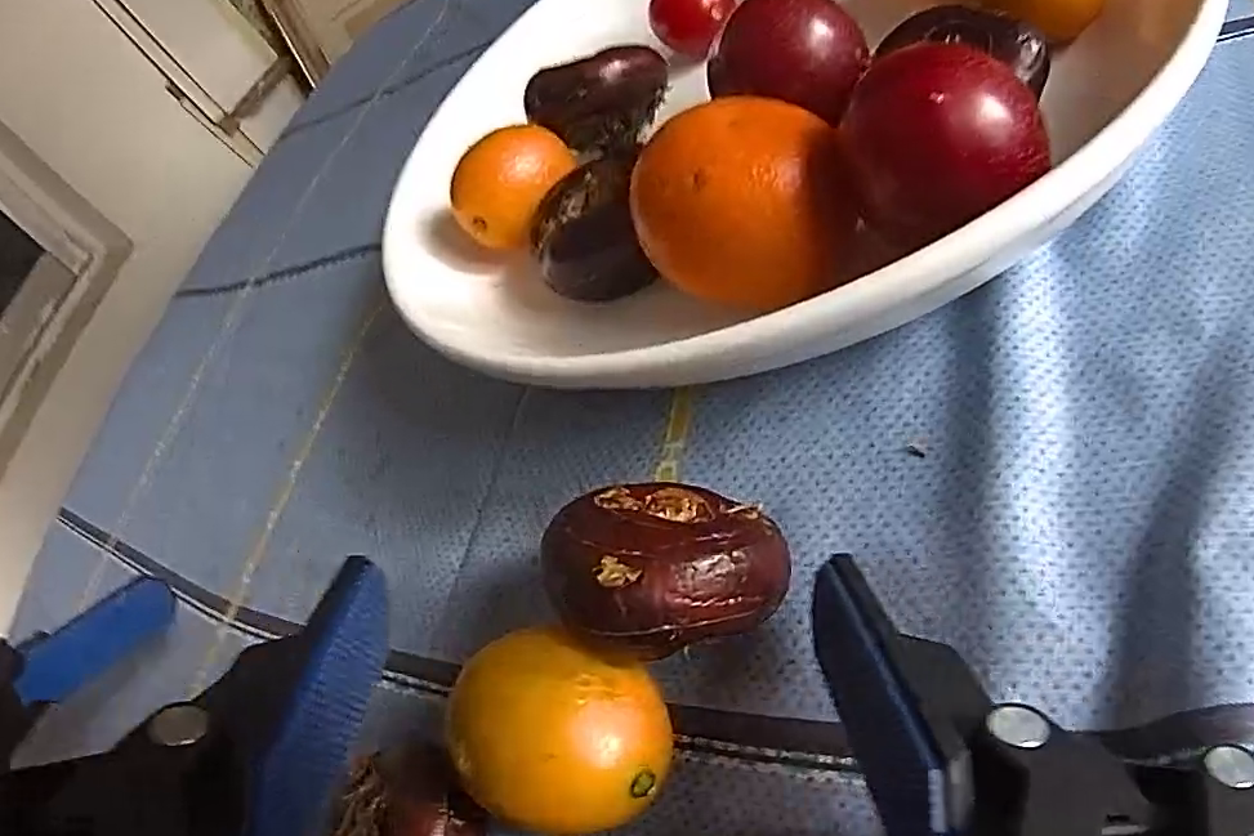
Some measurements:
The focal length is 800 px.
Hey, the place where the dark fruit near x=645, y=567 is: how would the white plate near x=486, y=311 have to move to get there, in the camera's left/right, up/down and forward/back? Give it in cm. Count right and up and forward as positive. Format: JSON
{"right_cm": 3.6, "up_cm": -4.4, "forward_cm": -8.5}
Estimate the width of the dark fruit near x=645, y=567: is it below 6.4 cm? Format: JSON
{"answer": true}
